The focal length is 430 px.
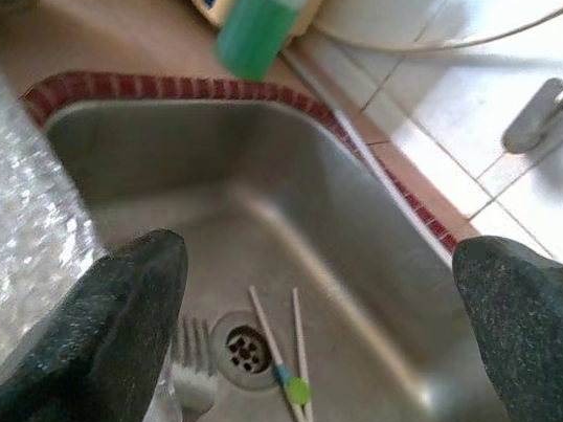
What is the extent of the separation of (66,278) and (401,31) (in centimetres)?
44.7

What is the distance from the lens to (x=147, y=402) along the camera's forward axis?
7.6 cm

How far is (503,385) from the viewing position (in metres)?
0.08

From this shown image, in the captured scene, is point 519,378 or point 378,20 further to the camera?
point 378,20

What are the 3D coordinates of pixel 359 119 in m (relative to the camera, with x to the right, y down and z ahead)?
(0.093, -0.108, 0.503)

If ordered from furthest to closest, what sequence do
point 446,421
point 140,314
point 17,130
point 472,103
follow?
point 472,103, point 446,421, point 17,130, point 140,314

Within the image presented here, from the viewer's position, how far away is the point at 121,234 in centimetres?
40.5

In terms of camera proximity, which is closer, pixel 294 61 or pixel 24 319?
pixel 24 319

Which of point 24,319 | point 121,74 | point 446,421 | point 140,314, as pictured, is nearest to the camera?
point 140,314

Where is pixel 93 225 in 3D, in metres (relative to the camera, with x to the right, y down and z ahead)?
(-0.083, 0.007, 0.185)

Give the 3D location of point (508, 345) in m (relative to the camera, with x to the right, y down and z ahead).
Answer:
(0.042, 0.025, 0.077)

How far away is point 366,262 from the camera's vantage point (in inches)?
18.07

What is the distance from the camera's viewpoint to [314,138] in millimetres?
463

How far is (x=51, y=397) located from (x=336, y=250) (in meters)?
0.44

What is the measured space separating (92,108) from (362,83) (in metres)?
0.33

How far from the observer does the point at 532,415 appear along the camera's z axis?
0.07 metres

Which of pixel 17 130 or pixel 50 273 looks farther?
pixel 17 130

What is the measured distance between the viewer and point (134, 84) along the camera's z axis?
0.32m

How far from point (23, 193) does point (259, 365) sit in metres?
0.29

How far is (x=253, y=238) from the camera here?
19.60 inches

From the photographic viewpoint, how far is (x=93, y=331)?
6.0 centimetres

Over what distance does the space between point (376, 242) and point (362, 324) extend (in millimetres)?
97

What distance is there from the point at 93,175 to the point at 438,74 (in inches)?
14.45
